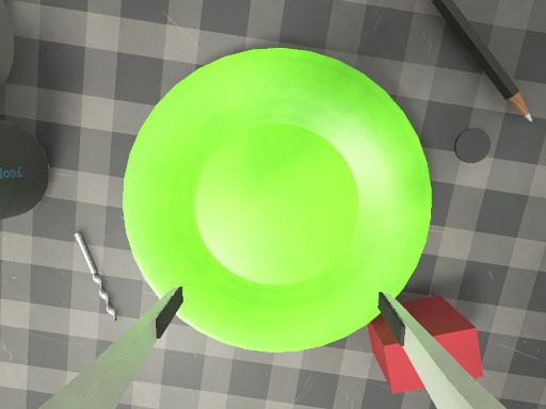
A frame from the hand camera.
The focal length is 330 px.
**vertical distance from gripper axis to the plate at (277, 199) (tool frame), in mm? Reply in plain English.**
Jog 31 mm up.

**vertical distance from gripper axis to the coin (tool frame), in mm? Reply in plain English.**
Jog 67 mm up.

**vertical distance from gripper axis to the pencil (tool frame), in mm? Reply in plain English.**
Jog 123 mm up.

